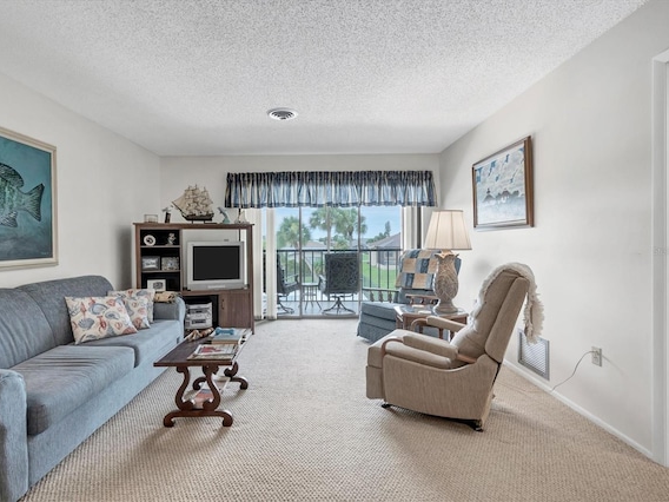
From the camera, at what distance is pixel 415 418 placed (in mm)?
2535

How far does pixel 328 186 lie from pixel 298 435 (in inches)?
140

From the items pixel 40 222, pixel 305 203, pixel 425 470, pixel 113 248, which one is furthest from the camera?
pixel 305 203

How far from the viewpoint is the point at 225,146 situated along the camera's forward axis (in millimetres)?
4743

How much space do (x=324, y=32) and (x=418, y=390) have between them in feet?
7.46

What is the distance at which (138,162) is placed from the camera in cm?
460

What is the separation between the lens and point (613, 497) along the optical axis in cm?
178

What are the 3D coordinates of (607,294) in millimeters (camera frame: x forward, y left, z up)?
(2368, -1652, -260)

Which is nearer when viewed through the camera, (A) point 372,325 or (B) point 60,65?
(B) point 60,65

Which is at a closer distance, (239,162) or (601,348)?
(601,348)

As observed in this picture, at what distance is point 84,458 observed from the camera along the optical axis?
201 cm

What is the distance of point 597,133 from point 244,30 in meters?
2.24

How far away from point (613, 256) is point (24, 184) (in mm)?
4073

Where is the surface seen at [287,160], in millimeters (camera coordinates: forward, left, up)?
(5237, 655, 1259)

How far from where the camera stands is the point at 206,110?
3.42 m

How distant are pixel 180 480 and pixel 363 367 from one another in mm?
1987

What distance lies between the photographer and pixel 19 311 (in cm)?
241

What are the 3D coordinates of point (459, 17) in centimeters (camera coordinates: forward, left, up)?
(208, -68, 127)

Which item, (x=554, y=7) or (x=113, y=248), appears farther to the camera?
(x=113, y=248)

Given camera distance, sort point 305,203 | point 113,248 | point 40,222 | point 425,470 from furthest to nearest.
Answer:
point 305,203 > point 113,248 > point 40,222 > point 425,470

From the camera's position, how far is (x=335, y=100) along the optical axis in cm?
325

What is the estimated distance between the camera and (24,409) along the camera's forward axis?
5.43 ft

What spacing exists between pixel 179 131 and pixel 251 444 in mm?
3312
